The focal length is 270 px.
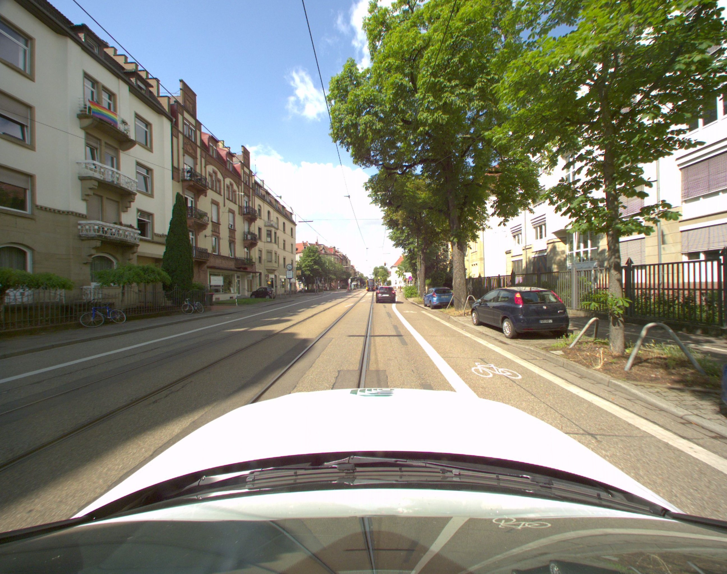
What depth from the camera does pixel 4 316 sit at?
1082 cm

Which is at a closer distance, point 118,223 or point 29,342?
point 29,342

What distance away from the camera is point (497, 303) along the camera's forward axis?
344 inches

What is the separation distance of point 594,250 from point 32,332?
100ft

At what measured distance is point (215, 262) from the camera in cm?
2970

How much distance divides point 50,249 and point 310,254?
63.5 metres

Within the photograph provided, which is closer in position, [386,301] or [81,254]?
[81,254]

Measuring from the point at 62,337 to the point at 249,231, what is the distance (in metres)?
29.4

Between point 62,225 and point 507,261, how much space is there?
35480 mm

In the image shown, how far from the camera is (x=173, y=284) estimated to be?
1642cm

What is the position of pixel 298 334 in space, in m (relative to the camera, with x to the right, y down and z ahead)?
(-2.28, 1.57, 8.82)

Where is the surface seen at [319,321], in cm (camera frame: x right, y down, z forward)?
(-211, 157, 1180)

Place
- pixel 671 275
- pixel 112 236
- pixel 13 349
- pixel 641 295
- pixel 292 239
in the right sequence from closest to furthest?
pixel 13 349 < pixel 641 295 < pixel 671 275 < pixel 112 236 < pixel 292 239

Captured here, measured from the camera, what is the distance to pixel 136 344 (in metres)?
7.76

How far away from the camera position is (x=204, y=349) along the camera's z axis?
6840 millimetres

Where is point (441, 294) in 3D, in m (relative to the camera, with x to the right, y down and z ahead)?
(4.85, 0.58, 18.12)

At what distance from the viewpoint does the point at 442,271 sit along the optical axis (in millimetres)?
40980

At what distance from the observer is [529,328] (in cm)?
759

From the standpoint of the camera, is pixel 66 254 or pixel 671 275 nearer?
pixel 671 275

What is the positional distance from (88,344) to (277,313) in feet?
30.4

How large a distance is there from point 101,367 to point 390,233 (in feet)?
105

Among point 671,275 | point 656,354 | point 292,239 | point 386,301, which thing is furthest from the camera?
point 292,239

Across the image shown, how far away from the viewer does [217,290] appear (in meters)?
36.6
